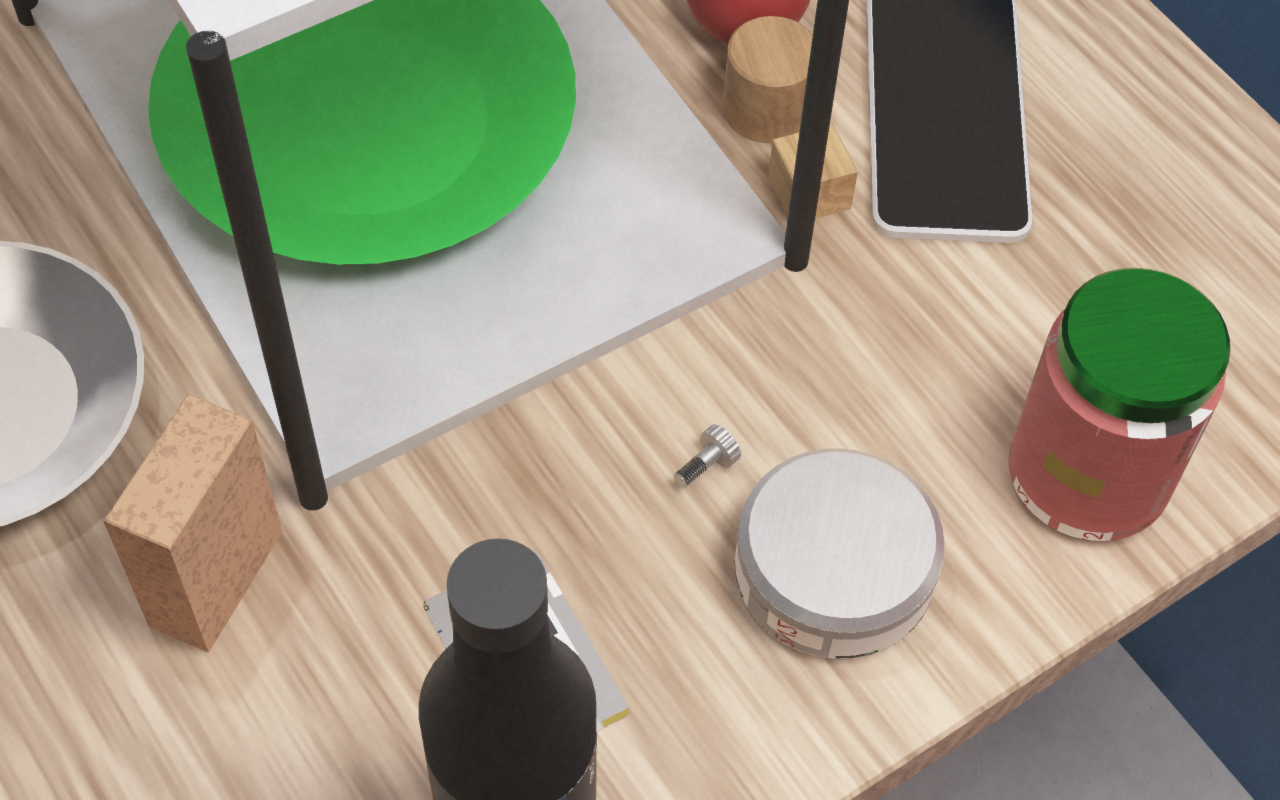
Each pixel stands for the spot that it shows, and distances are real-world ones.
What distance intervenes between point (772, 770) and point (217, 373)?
0.30 m

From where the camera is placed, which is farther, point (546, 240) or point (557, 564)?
point (546, 240)

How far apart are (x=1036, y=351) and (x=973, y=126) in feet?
0.41

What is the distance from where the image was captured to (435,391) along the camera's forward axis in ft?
2.98

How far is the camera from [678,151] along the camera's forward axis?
982 millimetres

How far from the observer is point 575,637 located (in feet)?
2.82

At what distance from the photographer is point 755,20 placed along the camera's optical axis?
0.98 metres

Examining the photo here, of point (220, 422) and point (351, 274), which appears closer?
point (220, 422)

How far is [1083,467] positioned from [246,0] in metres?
0.39

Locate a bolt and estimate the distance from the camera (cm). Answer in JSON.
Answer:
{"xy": [711, 453], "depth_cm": 89.3}

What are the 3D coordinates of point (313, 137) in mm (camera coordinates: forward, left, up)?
(976, 154, 124)

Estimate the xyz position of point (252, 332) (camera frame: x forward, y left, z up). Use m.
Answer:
(0.923, 0.173, 0.030)

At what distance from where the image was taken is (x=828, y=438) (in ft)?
3.00

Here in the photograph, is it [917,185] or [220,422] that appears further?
[917,185]

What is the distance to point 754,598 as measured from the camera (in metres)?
0.85

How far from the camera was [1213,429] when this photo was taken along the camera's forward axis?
920mm

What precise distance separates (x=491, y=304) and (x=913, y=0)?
0.28 meters

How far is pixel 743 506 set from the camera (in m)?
0.90

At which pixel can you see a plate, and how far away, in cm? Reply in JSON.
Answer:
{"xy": [381, 125], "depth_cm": 98.1}
